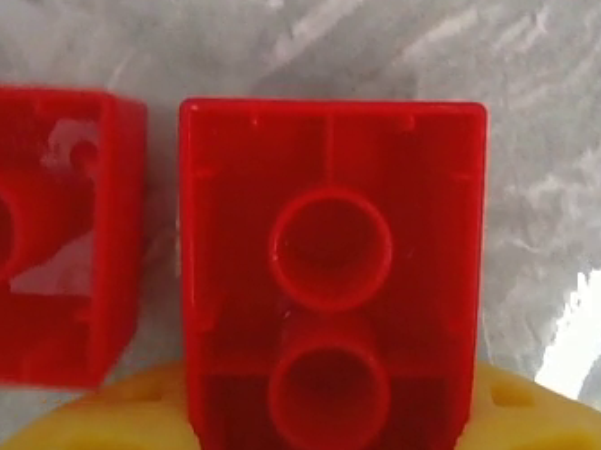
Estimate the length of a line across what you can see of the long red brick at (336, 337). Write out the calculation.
True span: about 3.0 cm
Opposite edges: (185, 337), (476, 337)
Apparent span = 476 - 185 = 291 px
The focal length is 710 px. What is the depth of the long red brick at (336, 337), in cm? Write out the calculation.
Distance from the camera = focal length * true span / apparent span = 710 * 3.0 / 291 = 7.3 cm
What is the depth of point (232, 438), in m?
0.073
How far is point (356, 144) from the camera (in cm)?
7.3
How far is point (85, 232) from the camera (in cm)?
8.8
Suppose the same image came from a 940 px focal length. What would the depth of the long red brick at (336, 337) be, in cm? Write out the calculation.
Distance from the camera = focal length * true span / apparent span = 940 * 3.0 / 291 = 9.7 cm
